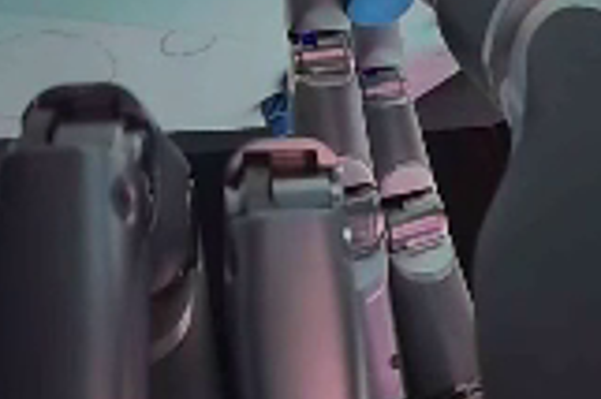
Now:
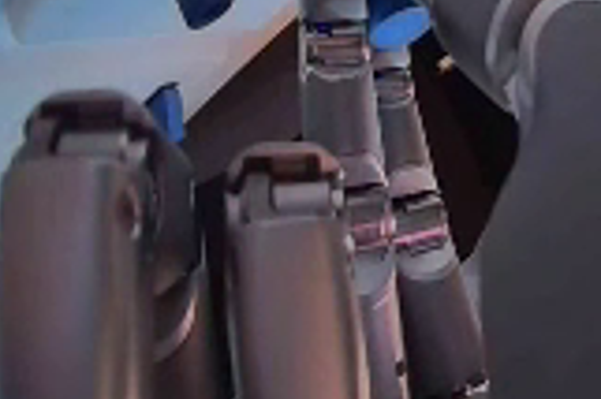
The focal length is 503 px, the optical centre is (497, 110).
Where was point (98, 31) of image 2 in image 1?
out of view
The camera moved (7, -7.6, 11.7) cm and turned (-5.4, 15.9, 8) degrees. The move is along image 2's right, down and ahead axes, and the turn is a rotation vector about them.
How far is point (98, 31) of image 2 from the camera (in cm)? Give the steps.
Same point in image 1: out of view, so can't triangulate
Estimated depth ≈ 11.4 cm
